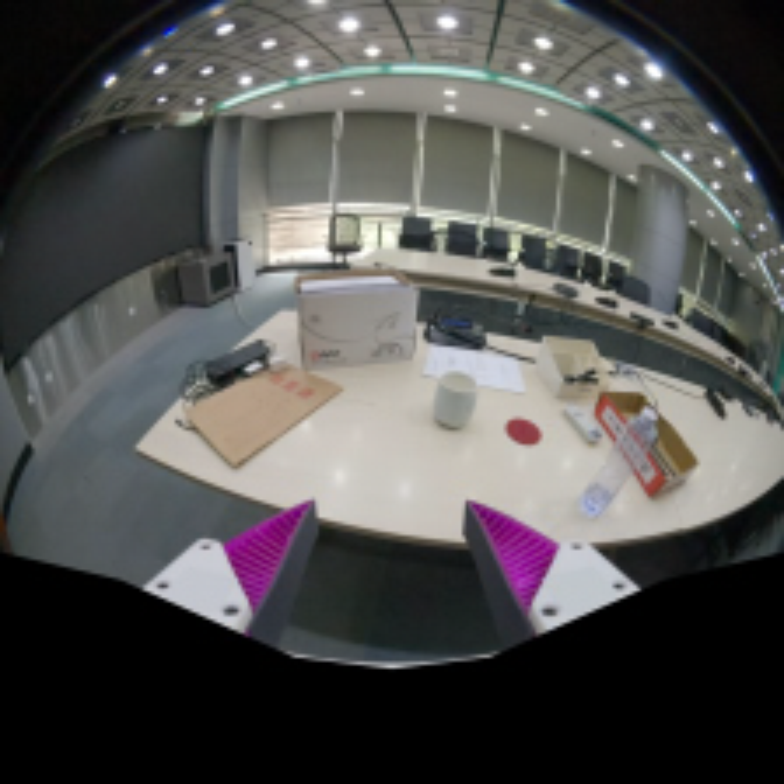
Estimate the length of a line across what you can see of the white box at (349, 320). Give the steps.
Physical size ≈ 30.9 cm
Edges: (299, 320), (414, 320)
Apparent size = 414 − 299 = 115 px
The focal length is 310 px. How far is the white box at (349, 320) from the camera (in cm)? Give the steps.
Distance from the camera = focal length × physical size ÷ apparent size = 310 × 30.9 ÷ 115 = 83.3 cm
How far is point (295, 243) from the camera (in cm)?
485.2
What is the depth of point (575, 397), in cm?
79.4
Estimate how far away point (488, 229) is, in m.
4.521
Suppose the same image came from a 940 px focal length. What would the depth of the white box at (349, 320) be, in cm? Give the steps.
Distance from the camera = focal length × physical size ÷ apparent size = 940 × 30.9 ÷ 115 = 252.6 cm
